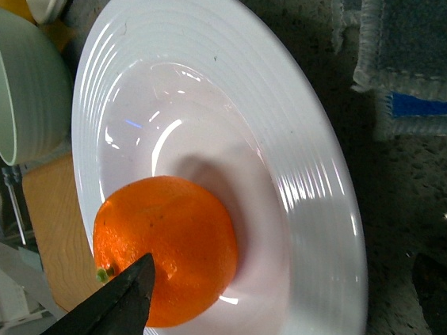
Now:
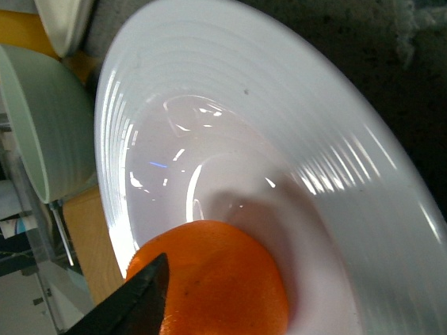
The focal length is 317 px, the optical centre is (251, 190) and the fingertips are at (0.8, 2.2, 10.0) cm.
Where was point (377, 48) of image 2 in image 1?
[319, 38]
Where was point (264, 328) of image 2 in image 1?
[215, 263]
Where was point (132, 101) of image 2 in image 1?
[115, 65]
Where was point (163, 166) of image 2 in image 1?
[138, 126]
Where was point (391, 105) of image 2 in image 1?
[326, 83]
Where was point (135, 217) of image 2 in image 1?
[106, 172]
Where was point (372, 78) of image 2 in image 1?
[314, 62]
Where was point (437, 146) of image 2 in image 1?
[355, 114]
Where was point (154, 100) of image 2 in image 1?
[135, 65]
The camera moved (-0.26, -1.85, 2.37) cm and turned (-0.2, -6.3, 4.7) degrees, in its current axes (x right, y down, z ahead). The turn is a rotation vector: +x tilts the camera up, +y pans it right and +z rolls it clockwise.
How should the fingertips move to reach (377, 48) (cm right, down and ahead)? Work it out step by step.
Same point in image 1: (319, 38)
Lens distortion: small
Corrected for the turn = (319, 38) rotated by (0.2, 6.3, -4.7) degrees = (343, 26)
Shift in x = 343 - 377 = -34 px
Pixels from centre = 343 - 251 = 92 px
Depth = (focal length * move right - pixels from centre * move ahead) / shift = (317 * (-0.26) - 92 * 2.37) / (-34) = (-82.42 - 218.04) / (-34) = -300.46 / (-34) = 8.8 cm
Right of the camera = (x - centre x) * depth / focal length = (377 - 251) * 8.8 / 317 = 3.5 cm
Down from the camera = (y - centre y) * depth / focal length = (48 - 190) * 8.8 / 317 = -3.9 cm
Offset = (right, down, depth) - fingertips = (3.5, -3.9, 8.8) - (0.8, 2.2, 10.0) = (2.7, -6.1, -1.2) cm
Between the fingers? no
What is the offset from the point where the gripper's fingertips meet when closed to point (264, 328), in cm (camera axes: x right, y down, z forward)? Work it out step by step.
Same point in image 1: (215, 263)
Lens distortion: small
Corrected for the turn = (215, 263) rotated by (0.2, 6.3, -4.7) degrees = (256, 263)
Shift in y = 263 - 328 = -65 px
Pixels from centre = 263 - 190 = 73 px
Depth = (focal length * move down - pixels from centre * move ahead) / shift = (317 * (-1.85) - 73 * 2.37) / (-65) = (-586.45 - 173.01) / (-65) = -759.46 / (-65) = 11.7 cm
Right of the camera = (x - centre x) * depth / focal length = (264 - 251) * 11.7 / 317 = 0.5 cm
Down from the camera = (y - centre y) * depth / focal length = (328 - 190) * 11.7 / 317 = 5.1 cm
Offset = (right, down, depth) - fingertips = (0.5, 5.1, 11.7) - (0.8, 2.2, 10.0) = (-0.3, 2.9, 1.7) cm
Between the fingers? no
